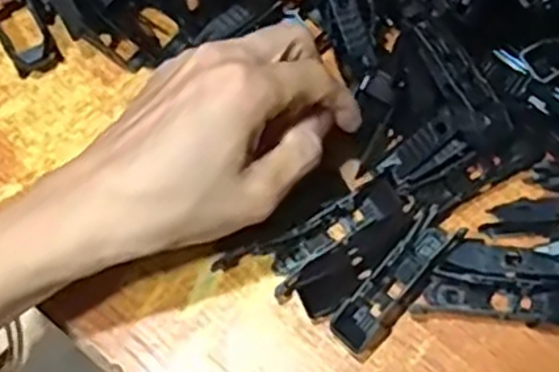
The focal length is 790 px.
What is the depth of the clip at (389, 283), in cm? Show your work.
Opposite edges: (464, 228), (354, 357)
True span ≈ 7.2 cm
Apparent span = √((464 − 354)² + (357 − 228)²) = 170 px
Depth = focal length × true span / apparent span = 790 × 7.2 / 170 = 33.5 cm
